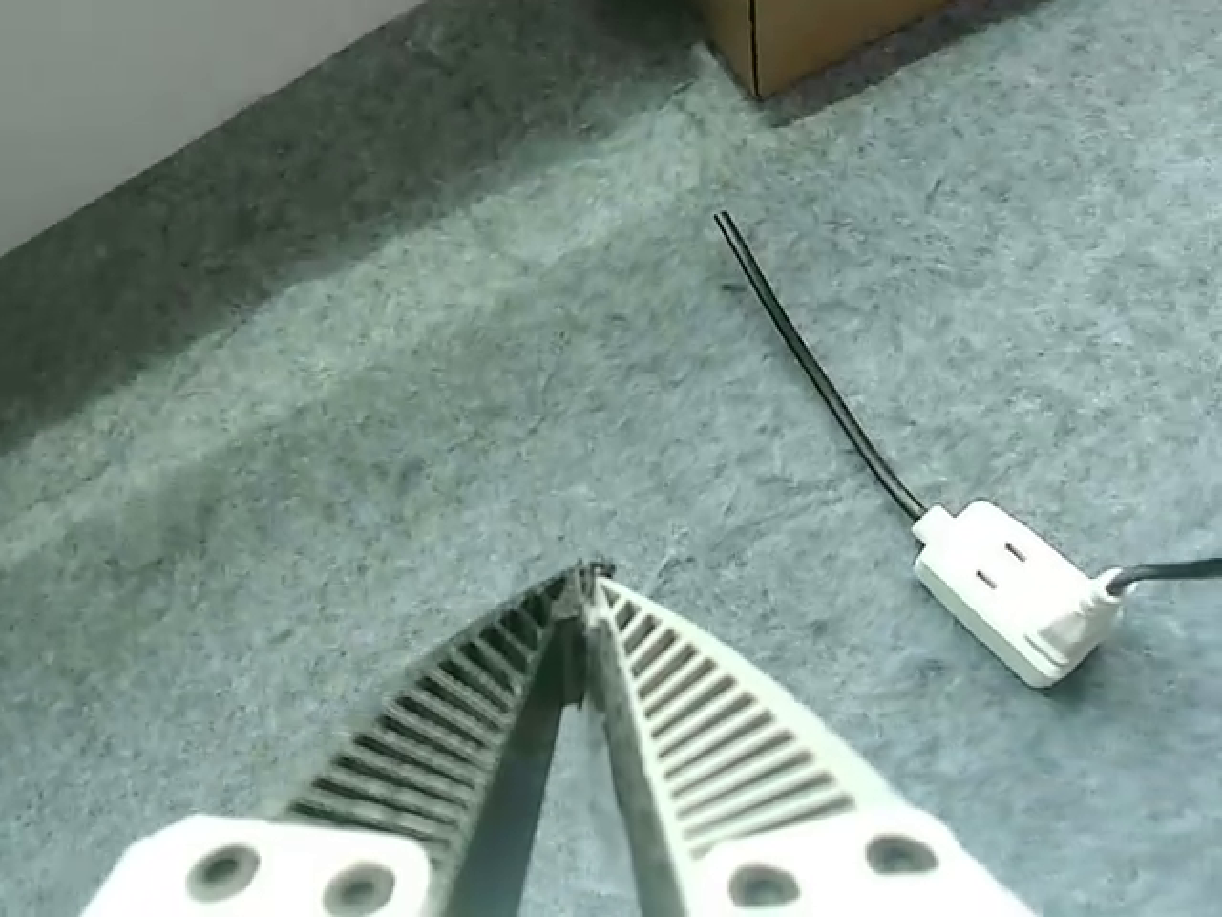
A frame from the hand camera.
The white plug located at <999, 577> width? (in inches) Tell me briefly. 1.3 in wide.
In this picture, how far from the camera is the white plug located at <999, 577>? (in inches) Answer in a sentence. I'd estimate 9.5 in.
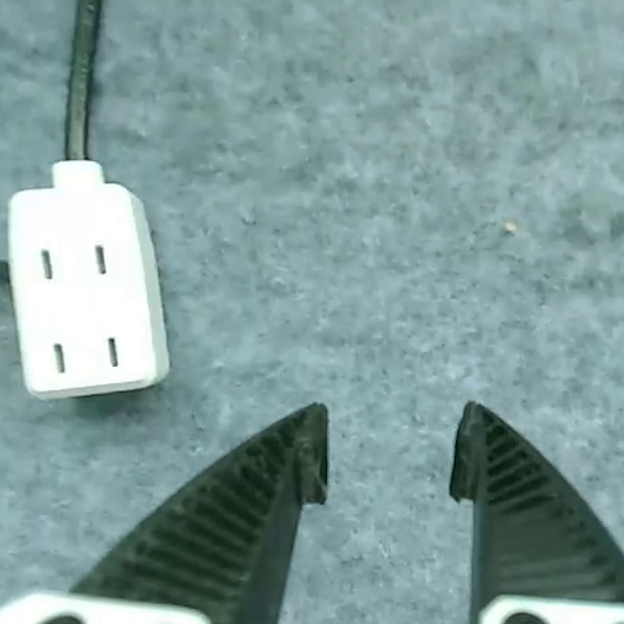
In this picture, how far from the camera is the white plug located at <84, 273>? (in inches) Answer in a sentence. I'd estimate 5.6 in.
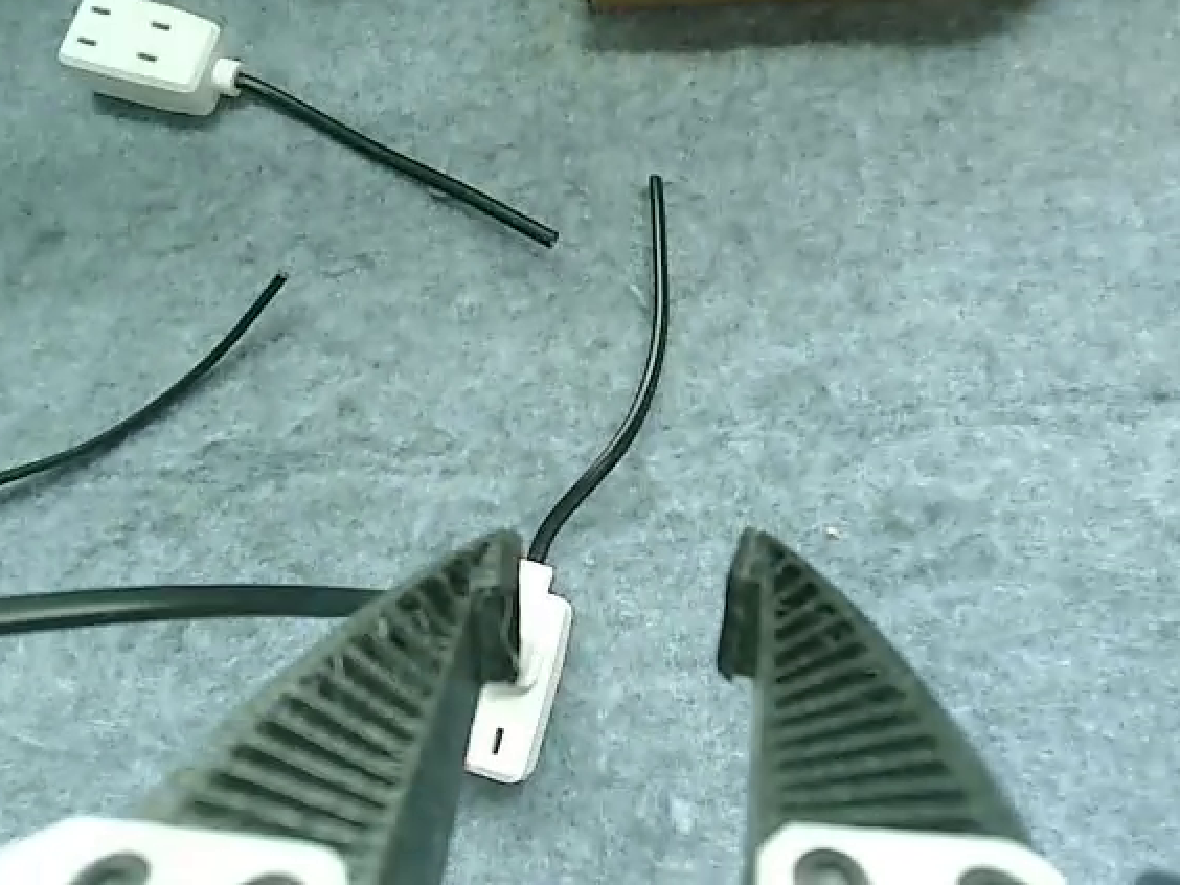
In this picture, how far from the camera is the white plug located at <147, 53>? (in inches) Answer in a sentence. I'd estimate 12.2 in.
